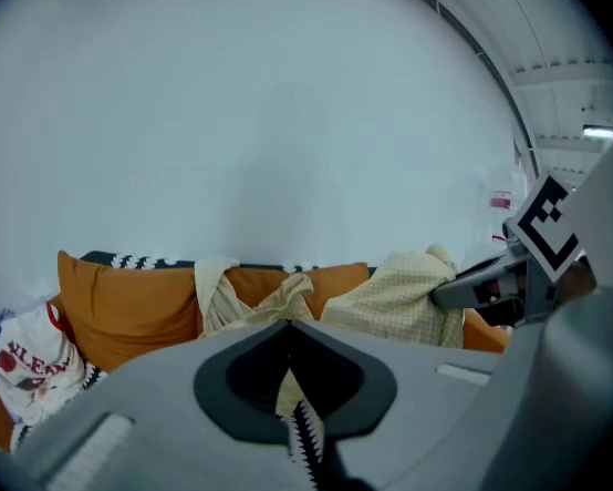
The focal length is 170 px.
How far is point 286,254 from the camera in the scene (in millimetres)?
554

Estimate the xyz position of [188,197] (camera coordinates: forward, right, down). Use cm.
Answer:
(41.6, -35.0, -14.2)

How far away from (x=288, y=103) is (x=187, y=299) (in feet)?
2.026

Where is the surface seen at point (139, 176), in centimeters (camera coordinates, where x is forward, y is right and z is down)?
(34.4, -50.9, -21.1)

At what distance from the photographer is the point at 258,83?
14.96 inches

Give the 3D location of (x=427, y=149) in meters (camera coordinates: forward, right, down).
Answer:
(0.637, 0.581, -0.440)

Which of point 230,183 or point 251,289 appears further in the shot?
point 230,183

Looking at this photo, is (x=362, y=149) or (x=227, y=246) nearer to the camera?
(x=227, y=246)

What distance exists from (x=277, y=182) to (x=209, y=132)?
260 millimetres

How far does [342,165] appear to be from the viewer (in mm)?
536

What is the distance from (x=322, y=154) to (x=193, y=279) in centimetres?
51.9

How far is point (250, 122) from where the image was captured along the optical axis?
1.354 feet

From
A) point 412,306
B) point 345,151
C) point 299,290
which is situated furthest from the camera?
point 345,151

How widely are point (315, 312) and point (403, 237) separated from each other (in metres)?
0.551

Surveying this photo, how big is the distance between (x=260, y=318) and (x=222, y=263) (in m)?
0.157

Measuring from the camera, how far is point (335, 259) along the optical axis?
0.620m

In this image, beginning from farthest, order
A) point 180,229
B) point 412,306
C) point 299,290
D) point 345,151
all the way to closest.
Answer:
point 345,151 > point 180,229 > point 299,290 > point 412,306

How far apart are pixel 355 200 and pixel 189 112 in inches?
24.49

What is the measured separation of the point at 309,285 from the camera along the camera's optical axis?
1.143 feet

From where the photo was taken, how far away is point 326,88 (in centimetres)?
44.5

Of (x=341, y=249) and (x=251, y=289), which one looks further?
(x=341, y=249)

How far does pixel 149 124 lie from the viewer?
30.9 centimetres

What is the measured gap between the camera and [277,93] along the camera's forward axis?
16.04 inches
